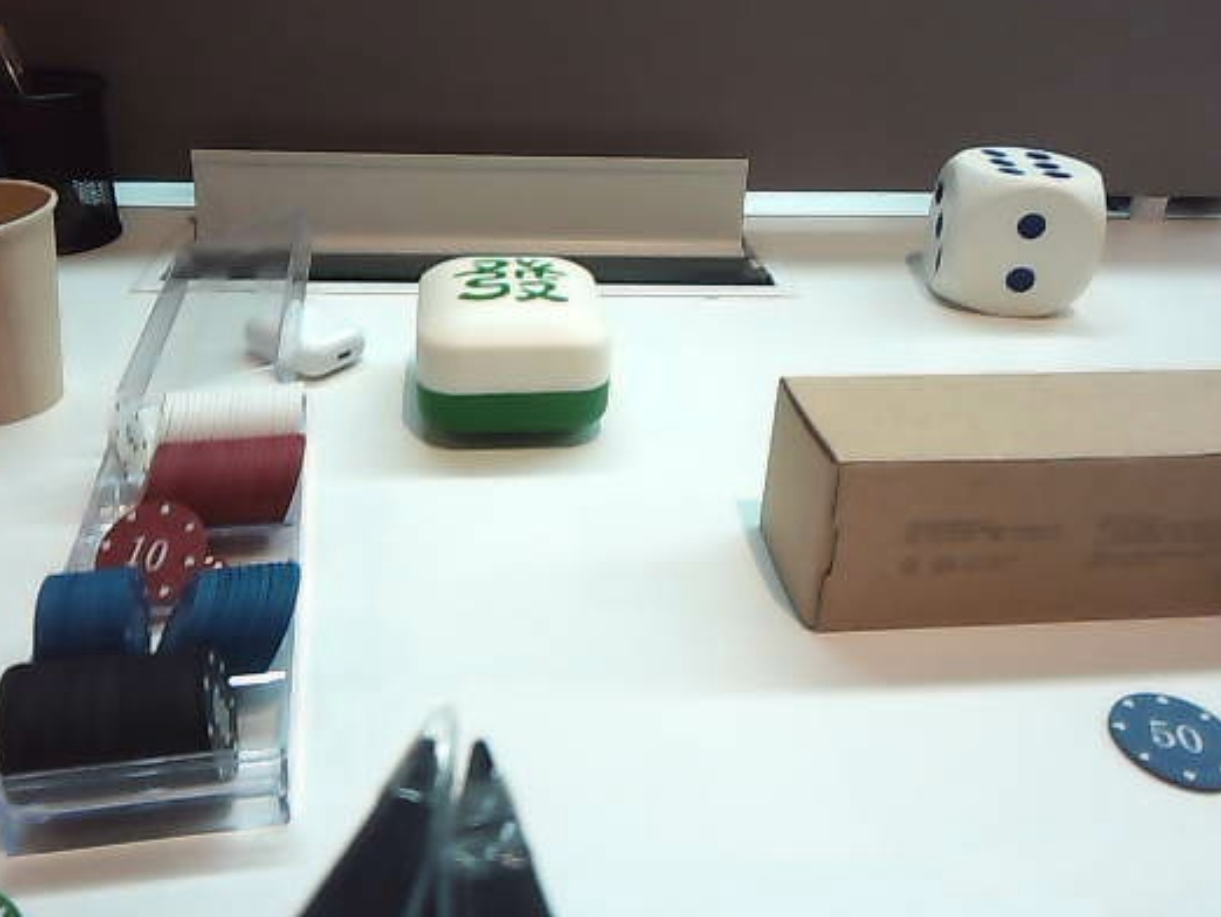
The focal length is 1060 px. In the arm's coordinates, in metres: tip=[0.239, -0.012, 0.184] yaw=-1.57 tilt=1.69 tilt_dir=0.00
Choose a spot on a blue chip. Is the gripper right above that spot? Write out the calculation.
Blue chip: at (1180, 740)
Spot straight below the gripper: below the image
Error right in the image: about 0.199 m
Error up in the image: about 0.188 m
Image right, in the arm's axes = (cos(yaw), sin(yaw)) = (cos(-1.57), sin(-1.57)) = (0.001, -1.000)
Image up, in the arm's axes = (-sin(yaw), cos(yaw)) = (1.000, 0.001)
Move = error right * image right + error up * image up = 0.199 * (0.001, -1.000) + 0.188 * (1.000, 0.001) = (0.188, -0.199) m
Target = tip + move = (0.239, -0.012) + (0.188, -0.199) = (0.427, -0.211) m
Distance to move = sqrt(0.188^2 + (-0.199)^2) = 0.274 m
Lined up (within 0.02 m)? 0.274 >= 0.02, so no
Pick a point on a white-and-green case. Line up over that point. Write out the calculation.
White-and-green case: at (508, 345)
Spot straight below the gripper: below the image
Error right in the image: about -0.013 m
Error up in the image: about 0.344 m
Image right, in the arm's axes = (cos(yaw), sin(yaw)) = (cos(-1.57), sin(-1.57)) = (0.001, -1.000)
Image up, in the arm's axes = (-sin(yaw), cos(yaw)) = (1.000, 0.001)
Move = error right * image right + error up * image up = -0.013 * (0.001, -1.000) + 0.344 * (1.000, 0.001) = (0.344, 0.013) m
Target = tip + move = (0.239, -0.012) + (0.344, 0.013) = (0.583, 0.001) m
Distance to move = sqrt(0.344^2 + 0.013^2) = 0.344 m
Lined up before the move (within 0.02 m)? 0.344 >= 0.02, so no
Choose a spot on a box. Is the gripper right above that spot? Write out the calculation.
Box: at (1023, 497)
Spot straight below the gripper: below the image
Error right in the image: about 0.162 m
Error up in the image: about 0.239 m
Image right, in the arm's axes = (cos(yaw), sin(yaw)) = (cos(-1.57), sin(-1.57)) = (0.001, -1.000)
Image up, in the arm's axes = (-sin(yaw), cos(yaw)) = (1.000, 0.001)
Move = error right * image right + error up * image up = 0.162 * (0.001, -1.000) + 0.239 * (1.000, 0.001) = (0.239, -0.162) m
Target = tip + move = (0.239, -0.012) + (0.239, -0.162) = (0.478, -0.174) m
Distance to move = sqrt(0.239^2 + (-0.162)^2) = 0.289 m
Lined up (within 0.02 m)? 0.289 >= 0.02, so no
